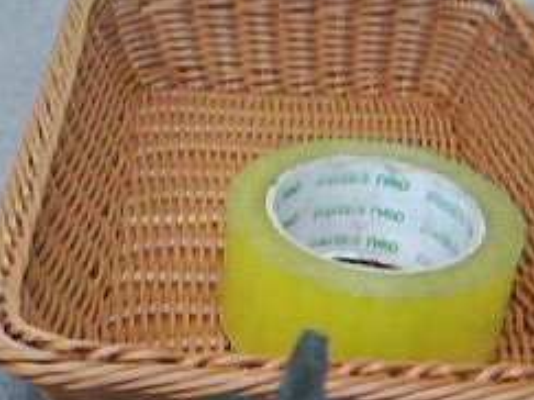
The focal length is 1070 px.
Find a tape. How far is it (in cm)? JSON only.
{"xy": [374, 245], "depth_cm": 43.6}
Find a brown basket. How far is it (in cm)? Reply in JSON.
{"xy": [183, 75], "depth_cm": 59.5}
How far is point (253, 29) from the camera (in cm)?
59.1
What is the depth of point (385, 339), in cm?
35.3
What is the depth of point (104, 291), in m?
0.432
